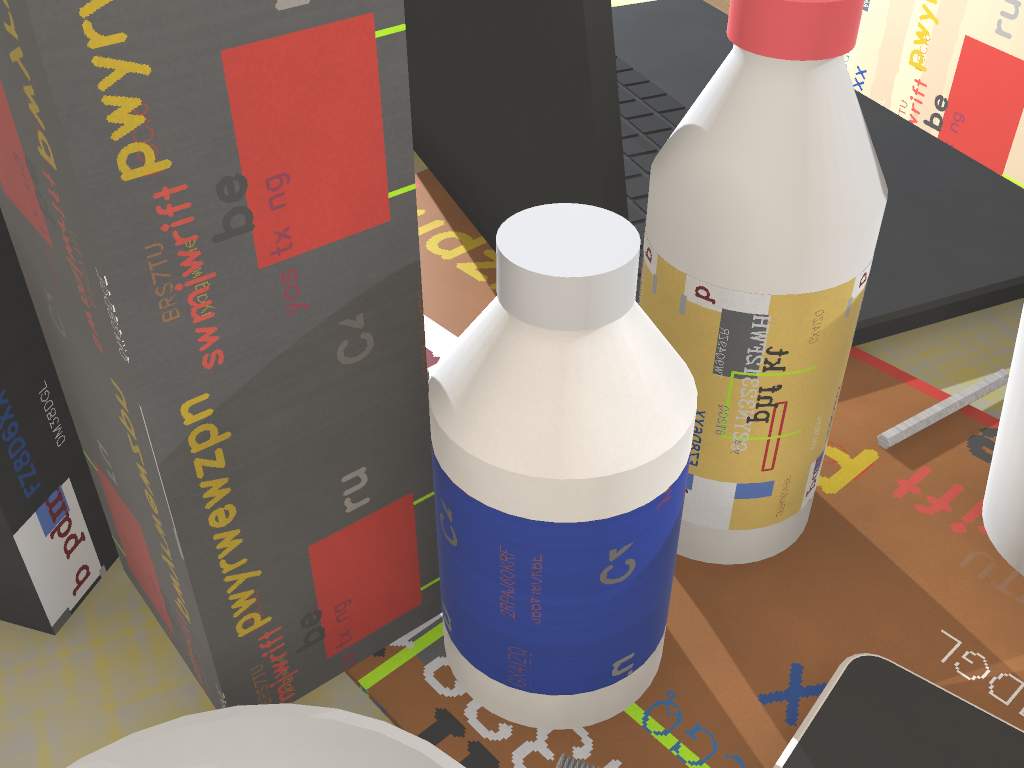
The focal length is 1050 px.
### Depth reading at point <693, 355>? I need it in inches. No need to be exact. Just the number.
11

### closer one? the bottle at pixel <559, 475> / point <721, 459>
bottle at pixel <559, 475>

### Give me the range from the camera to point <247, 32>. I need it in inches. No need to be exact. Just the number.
7

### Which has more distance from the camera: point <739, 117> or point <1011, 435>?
point <1011, 435>

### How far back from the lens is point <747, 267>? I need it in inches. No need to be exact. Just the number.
10

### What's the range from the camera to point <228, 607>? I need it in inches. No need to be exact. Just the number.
10

